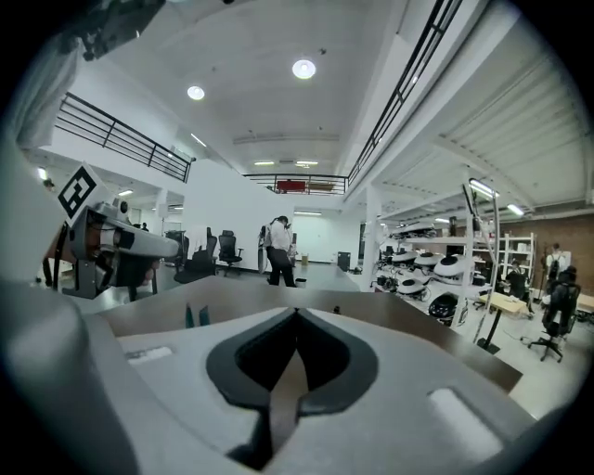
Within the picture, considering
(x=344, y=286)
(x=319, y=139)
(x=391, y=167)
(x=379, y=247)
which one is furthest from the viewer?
(x=319, y=139)

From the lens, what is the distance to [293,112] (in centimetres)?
430.1

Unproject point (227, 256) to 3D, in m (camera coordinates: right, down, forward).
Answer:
(-1.943, 0.419, 3.574)

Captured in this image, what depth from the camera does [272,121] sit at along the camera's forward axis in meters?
4.825

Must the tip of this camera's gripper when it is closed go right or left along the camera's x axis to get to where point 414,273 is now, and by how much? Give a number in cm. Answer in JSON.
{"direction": "right", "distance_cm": 132.7}

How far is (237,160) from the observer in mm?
6924

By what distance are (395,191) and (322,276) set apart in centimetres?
311.3

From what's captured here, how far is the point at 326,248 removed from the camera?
599.9 cm

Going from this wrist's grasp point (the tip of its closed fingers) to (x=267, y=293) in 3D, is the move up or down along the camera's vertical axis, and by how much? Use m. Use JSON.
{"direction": "down", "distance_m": 0.212}

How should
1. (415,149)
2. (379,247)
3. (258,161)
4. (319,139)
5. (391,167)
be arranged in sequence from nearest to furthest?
(415,149) < (391,167) < (379,247) < (319,139) < (258,161)

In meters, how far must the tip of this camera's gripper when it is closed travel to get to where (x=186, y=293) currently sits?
0.683

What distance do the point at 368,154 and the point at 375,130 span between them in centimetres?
75.6

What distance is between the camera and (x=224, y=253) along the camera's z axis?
351.0 centimetres

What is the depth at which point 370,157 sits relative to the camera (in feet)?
7.531

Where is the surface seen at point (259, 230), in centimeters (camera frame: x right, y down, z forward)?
(-110.6, -29.5, 381.0)

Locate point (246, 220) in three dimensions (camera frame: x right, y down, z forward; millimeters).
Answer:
(-1492, -589, 3806)

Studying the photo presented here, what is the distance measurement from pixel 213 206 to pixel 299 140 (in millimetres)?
5103

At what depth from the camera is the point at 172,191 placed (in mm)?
3435

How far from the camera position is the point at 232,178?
3.796m

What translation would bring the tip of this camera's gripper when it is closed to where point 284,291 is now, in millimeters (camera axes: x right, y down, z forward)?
(-73, 220, 623)

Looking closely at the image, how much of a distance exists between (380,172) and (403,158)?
53.8cm

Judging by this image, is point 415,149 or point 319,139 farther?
point 319,139

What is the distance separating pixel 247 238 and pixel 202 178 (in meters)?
2.594

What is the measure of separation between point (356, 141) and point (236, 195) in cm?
484.7

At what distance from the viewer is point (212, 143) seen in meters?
4.993

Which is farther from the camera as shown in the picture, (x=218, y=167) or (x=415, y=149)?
(x=218, y=167)

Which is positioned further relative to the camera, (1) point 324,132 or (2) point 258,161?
(2) point 258,161
